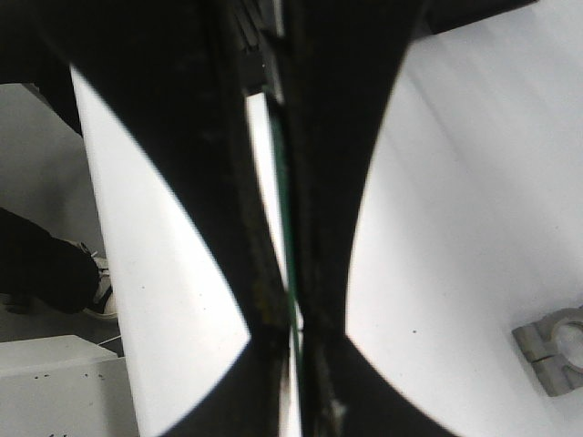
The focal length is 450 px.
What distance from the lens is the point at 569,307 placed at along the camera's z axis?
26.3cm

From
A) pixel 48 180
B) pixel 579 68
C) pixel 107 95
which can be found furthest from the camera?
pixel 48 180

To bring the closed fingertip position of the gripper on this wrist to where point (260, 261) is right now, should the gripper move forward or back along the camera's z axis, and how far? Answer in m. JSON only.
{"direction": "back", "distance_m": 0.039}

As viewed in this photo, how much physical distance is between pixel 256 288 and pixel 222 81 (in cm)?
3.7

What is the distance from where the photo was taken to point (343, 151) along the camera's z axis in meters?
0.070

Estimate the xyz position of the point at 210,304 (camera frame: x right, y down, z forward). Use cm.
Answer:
(-4.8, 5.9, 27.7)

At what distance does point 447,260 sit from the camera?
280 millimetres

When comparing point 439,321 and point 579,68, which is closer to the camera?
point 439,321

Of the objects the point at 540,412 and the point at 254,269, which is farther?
the point at 540,412

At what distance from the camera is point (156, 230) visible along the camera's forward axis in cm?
30.1

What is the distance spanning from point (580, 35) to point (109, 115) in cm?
36.7

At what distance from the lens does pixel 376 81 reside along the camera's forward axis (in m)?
0.065

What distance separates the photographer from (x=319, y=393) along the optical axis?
0.073m

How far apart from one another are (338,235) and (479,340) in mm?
219

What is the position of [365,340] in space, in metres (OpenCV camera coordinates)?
(0.045, 0.077, 0.262)

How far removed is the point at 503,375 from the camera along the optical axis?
250mm

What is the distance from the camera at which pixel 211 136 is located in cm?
6.4

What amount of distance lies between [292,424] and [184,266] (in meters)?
0.115

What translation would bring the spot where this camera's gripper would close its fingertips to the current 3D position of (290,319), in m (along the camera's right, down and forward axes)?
(-0.003, -0.008, -0.019)

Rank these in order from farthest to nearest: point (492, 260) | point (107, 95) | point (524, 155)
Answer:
point (524, 155) → point (492, 260) → point (107, 95)

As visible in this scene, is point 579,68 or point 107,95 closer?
point 107,95

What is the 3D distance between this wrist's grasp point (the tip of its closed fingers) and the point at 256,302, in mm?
37

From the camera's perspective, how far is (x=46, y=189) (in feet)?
3.655

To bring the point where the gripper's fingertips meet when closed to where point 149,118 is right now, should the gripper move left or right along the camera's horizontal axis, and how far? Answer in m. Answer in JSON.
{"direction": "left", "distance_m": 0.022}

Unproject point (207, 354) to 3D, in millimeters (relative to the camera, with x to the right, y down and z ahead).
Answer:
(-48, 86, 265)

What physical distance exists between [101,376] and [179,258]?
483 millimetres

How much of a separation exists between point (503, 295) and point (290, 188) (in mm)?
235
